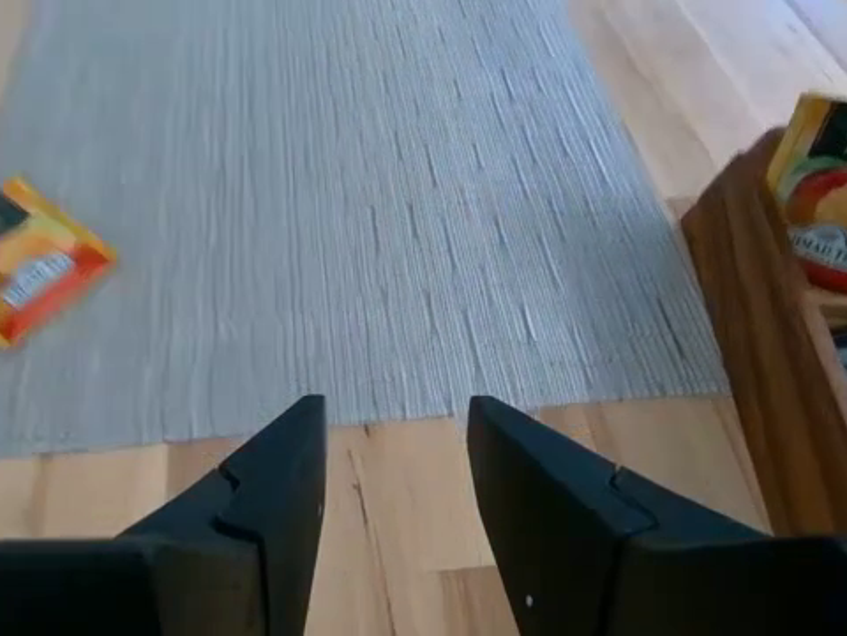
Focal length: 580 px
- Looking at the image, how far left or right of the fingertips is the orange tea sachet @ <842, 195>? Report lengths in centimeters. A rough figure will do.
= 19 to the right
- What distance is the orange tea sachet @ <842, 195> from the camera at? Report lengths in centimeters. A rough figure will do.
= 24
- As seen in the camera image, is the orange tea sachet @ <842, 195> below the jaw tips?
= no
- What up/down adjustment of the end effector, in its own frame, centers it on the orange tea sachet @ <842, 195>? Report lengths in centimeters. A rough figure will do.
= 2 up
